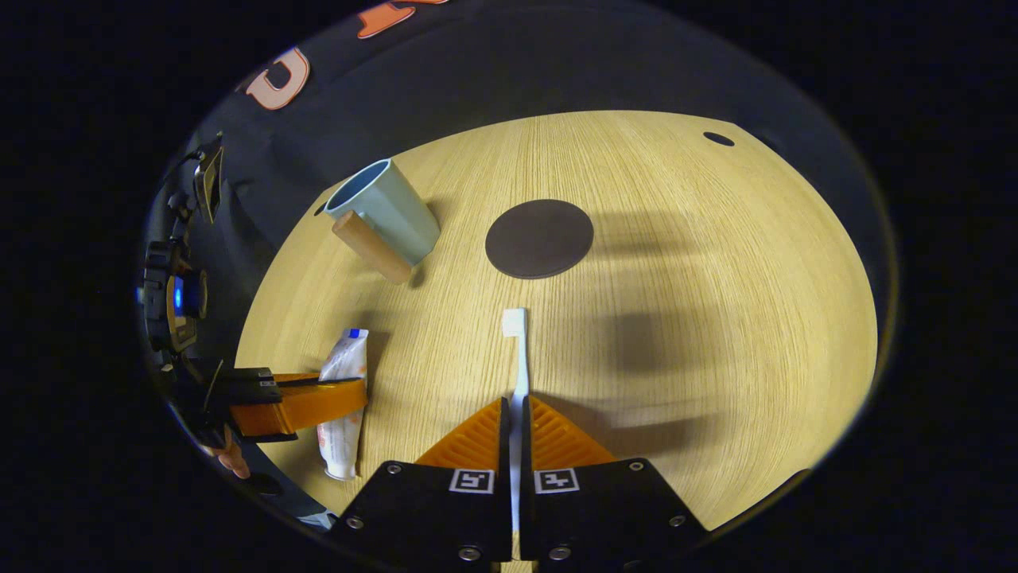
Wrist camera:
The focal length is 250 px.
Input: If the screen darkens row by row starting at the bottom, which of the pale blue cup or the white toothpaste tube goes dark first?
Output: the white toothpaste tube
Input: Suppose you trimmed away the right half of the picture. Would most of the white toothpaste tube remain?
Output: yes
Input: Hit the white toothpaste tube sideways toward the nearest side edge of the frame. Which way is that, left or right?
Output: left
